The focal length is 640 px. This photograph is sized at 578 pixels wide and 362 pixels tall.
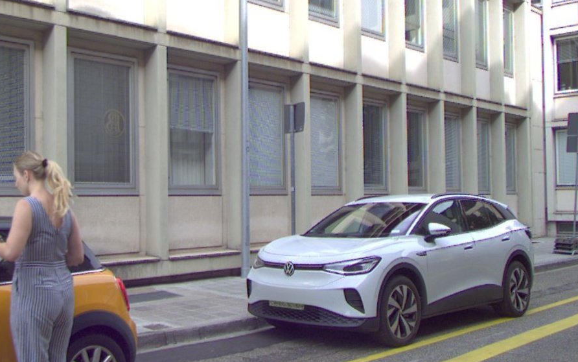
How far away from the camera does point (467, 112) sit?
64.7 ft

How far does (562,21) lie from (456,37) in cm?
691

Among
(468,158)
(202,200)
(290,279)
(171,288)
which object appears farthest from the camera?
(468,158)

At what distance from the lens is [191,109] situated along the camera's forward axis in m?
11.9

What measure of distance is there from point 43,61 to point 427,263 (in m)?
6.04

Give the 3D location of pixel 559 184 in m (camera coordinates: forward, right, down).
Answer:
(24.95, 9.46, 0.13)

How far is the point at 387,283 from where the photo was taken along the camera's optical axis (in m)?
6.98

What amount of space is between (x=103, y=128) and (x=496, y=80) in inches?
565

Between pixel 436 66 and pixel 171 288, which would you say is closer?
pixel 171 288

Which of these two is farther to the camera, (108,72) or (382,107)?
(382,107)

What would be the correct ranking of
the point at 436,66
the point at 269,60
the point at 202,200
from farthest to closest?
1. the point at 436,66
2. the point at 269,60
3. the point at 202,200

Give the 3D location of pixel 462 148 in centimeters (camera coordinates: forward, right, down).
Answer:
(1992, 496, -91)

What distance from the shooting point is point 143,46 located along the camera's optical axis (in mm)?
10684

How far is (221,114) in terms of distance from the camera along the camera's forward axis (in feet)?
39.7

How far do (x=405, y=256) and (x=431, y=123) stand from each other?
37.9 feet

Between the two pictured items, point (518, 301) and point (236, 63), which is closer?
point (518, 301)

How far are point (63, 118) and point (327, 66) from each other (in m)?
6.65

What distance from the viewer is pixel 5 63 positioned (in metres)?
9.25

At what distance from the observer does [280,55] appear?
42.5ft

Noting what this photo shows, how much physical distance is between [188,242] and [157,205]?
1085mm

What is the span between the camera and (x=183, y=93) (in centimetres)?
1191

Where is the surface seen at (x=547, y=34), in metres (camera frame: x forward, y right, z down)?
(25.23, 9.17, -5.10)

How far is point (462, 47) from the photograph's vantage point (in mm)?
20057
